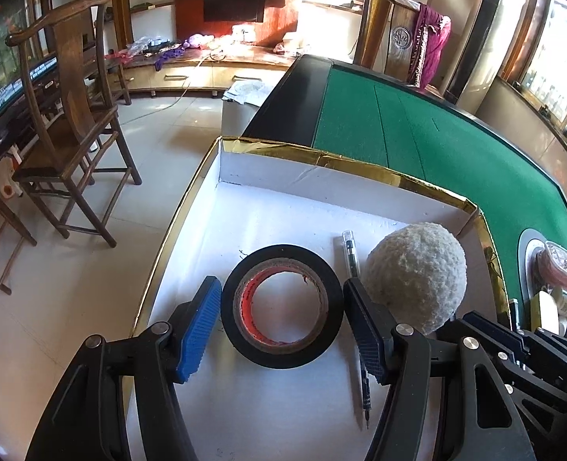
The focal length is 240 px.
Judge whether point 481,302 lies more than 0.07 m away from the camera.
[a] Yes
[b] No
[a] Yes
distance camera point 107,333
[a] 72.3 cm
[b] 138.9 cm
[a] 72.3 cm
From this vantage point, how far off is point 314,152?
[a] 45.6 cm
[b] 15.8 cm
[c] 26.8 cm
[b] 15.8 cm
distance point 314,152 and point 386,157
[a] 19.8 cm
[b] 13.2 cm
[b] 13.2 cm
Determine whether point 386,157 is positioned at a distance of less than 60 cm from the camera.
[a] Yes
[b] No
[a] Yes
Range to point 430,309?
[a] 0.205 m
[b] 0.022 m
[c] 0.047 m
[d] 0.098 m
[d] 0.098 m
